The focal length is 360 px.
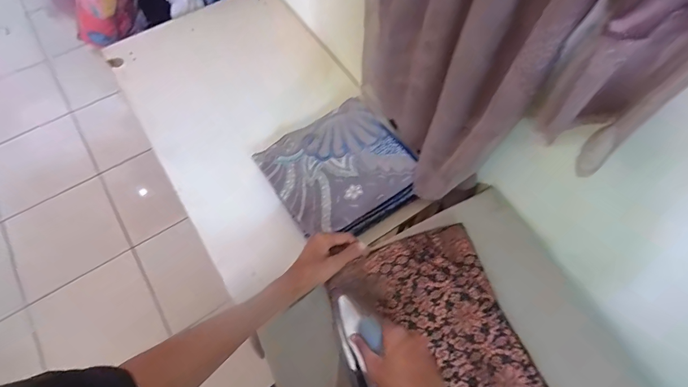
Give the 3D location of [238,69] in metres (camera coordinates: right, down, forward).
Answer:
(-0.308, -0.360, 1.055)

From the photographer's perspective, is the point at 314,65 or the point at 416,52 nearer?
the point at 416,52

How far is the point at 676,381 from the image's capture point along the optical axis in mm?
657

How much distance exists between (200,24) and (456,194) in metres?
0.86

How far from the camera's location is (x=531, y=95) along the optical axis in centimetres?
42.0

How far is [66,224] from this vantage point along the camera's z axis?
1617mm

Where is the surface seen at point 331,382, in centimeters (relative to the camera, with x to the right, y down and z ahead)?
(-1.8, 26.3, 50.4)

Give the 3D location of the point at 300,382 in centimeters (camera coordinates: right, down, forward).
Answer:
(-6.1, 26.3, 50.5)

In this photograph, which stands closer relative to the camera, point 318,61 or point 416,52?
point 416,52

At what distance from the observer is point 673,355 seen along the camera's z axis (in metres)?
0.68

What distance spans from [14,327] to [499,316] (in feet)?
5.84

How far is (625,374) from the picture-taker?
2.398 ft

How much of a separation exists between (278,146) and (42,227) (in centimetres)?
149.5

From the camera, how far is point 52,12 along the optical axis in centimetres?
211.4

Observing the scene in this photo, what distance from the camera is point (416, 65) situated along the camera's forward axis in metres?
0.60

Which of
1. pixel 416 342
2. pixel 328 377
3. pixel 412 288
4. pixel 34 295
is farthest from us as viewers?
pixel 34 295

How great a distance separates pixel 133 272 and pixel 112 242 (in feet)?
0.52

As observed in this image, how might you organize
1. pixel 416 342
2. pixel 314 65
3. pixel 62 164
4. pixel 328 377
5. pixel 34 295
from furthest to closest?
pixel 62 164, pixel 34 295, pixel 314 65, pixel 328 377, pixel 416 342

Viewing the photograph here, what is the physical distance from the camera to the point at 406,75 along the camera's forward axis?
2.114 feet

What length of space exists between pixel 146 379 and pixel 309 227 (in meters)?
0.38

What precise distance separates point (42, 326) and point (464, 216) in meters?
1.68

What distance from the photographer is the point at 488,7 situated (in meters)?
0.41

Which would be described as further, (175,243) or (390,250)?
(175,243)
